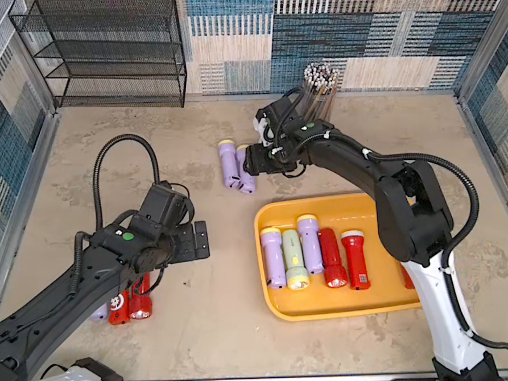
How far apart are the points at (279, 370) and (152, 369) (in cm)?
23.4
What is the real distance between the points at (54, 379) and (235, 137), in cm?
68.6
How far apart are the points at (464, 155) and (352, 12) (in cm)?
46.5
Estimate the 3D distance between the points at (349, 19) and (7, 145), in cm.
90.1
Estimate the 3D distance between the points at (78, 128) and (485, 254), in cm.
103.1
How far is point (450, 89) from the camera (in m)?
1.260
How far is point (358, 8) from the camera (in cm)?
106.0
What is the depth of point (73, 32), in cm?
108.6
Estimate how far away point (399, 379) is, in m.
0.773
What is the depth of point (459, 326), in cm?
63.9
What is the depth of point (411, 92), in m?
1.262
